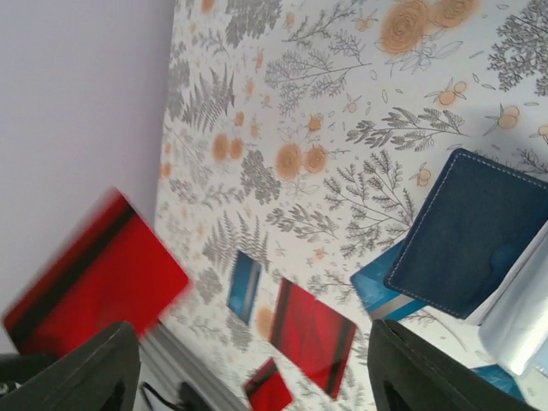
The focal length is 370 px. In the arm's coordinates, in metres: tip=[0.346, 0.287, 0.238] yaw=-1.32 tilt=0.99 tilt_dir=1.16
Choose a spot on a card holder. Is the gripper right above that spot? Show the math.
Card holder: at (487, 209)
Spot straight below the gripper: (525, 283)
Error right in the image: about -0.014 m
Error up in the image: about 0.045 m
Image right, in the arm's axes = (cos(yaw), sin(yaw)) = (cos(-1.32), sin(-1.32)) = (0.248, -0.969)
Image up, in the arm's axes = (-sin(yaw), cos(yaw)) = (0.969, 0.248)
Move = error right * image right + error up * image up = -0.014 * (0.248, -0.969) + 0.045 * (0.969, 0.248) = (0.040, 0.025) m
Goal = tip + move = (0.346, 0.287) + (0.040, 0.025) = (0.386, 0.312) m
Length of the move = sqrt(0.040^2 + 0.025^2) = 0.047 m
Lined up (within 0.02 m)? 0.047 >= 0.02, so no
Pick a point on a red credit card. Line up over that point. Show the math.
Red credit card: at (114, 280)
Spot straight below the gripper: (525, 283)
Error right in the image: about -0.077 m
Error up in the image: about 0.010 m
Image right, in the arm's axes = (cos(yaw), sin(yaw)) = (cos(-1.32), sin(-1.32)) = (0.248, -0.969)
Image up, in the arm's axes = (-sin(yaw), cos(yaw)) = (0.969, 0.248)
Move = error right * image right + error up * image up = -0.077 * (0.248, -0.969) + 0.010 * (0.969, 0.248) = (-0.009, 0.077) m
Goal = tip + move = (0.346, 0.287) + (-0.009, 0.077) = (0.337, 0.364) m
Length of the move = sqrt((-0.009)^2 + 0.077^2) = 0.078 m
Lined up already (within 0.02 m)? 0.078 >= 0.02, so no
